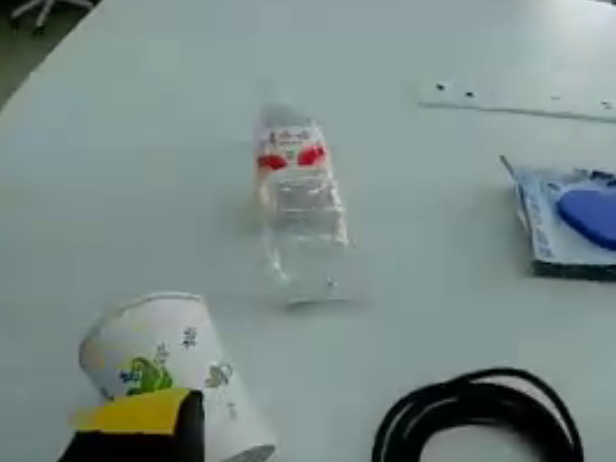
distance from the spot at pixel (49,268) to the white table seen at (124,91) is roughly 0.237 metres
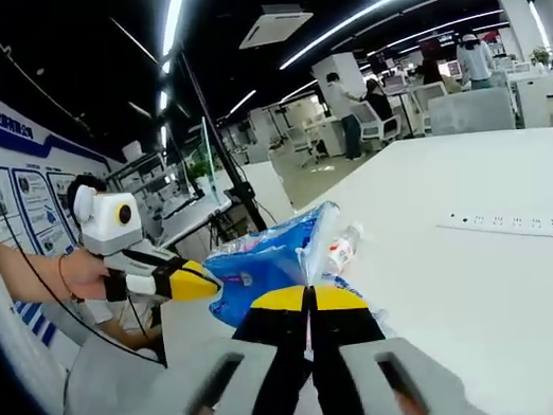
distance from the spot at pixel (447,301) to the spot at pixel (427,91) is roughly 2.436 metres
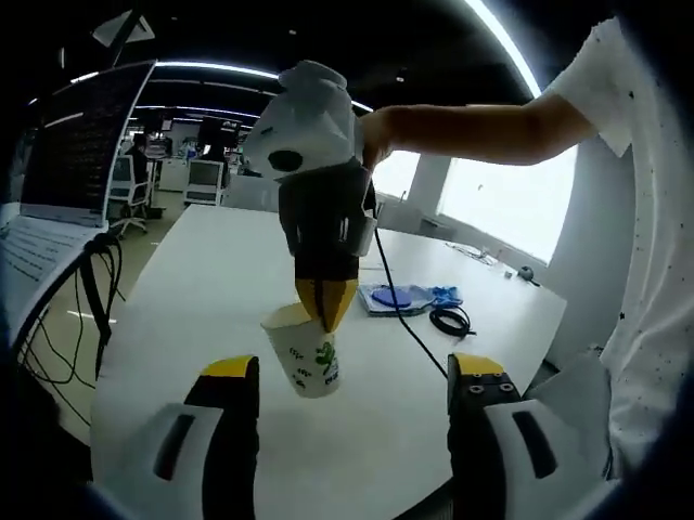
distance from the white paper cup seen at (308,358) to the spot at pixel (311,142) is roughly 0.161 metres
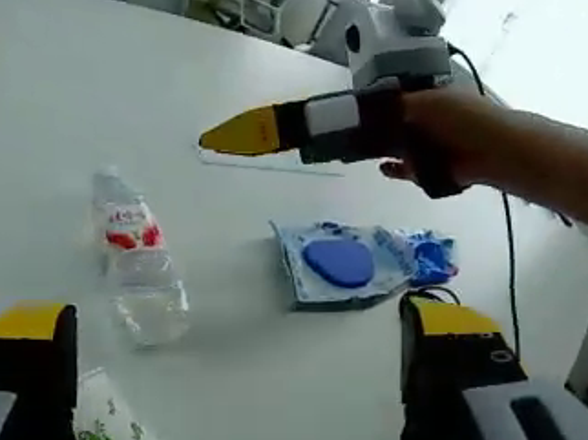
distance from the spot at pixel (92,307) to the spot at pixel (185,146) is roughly 0.286 metres
